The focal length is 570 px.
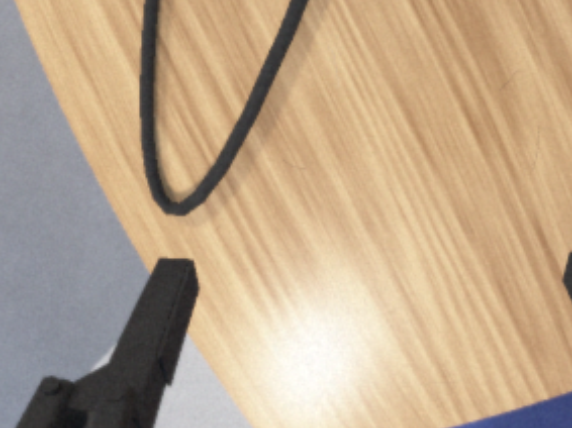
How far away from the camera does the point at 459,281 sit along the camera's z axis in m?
0.22

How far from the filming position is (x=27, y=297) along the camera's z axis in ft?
1.89

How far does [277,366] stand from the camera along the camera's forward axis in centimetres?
26.2

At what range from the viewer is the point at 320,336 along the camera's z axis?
0.812ft

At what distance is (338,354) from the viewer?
0.25m

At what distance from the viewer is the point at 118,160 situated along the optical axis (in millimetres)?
245

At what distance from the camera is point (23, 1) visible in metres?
0.23

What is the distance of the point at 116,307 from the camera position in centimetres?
68.7
